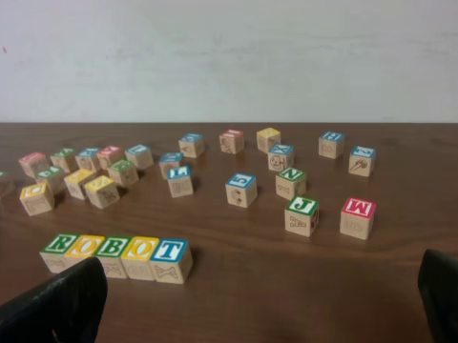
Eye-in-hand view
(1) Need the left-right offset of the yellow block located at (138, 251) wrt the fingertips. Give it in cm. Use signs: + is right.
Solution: -11.6
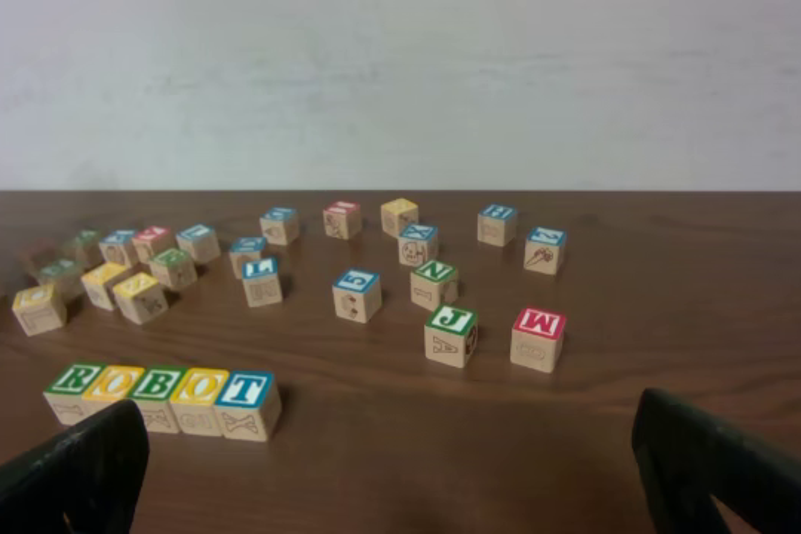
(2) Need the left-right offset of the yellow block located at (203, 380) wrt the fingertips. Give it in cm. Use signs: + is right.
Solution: -11.5
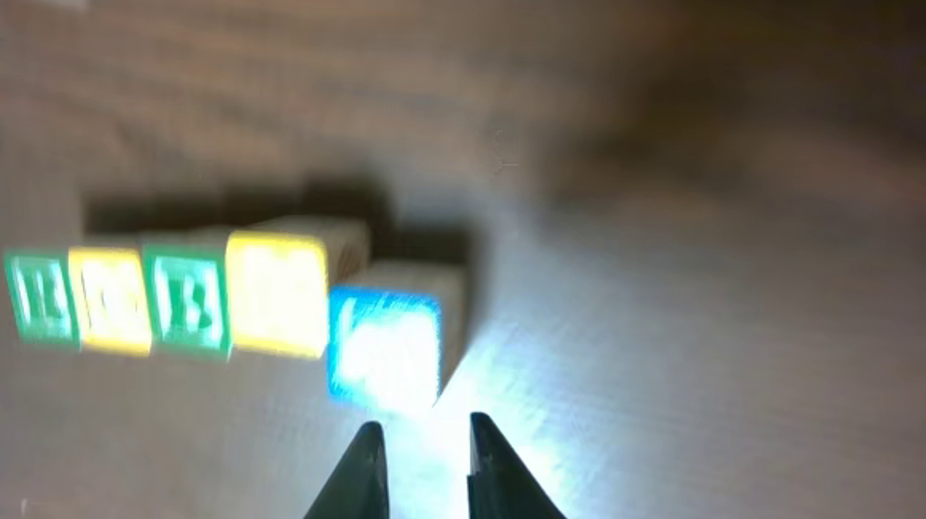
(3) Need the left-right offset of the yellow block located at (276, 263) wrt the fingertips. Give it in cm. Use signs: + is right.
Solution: -3.6
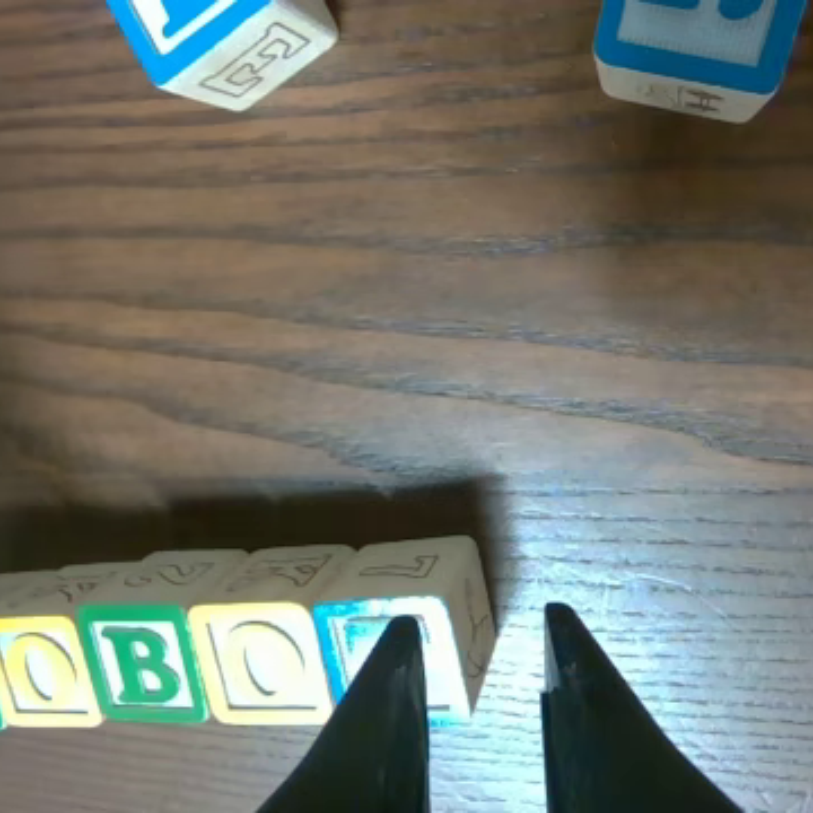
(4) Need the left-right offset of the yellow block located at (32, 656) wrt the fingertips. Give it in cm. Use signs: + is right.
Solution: -10.4
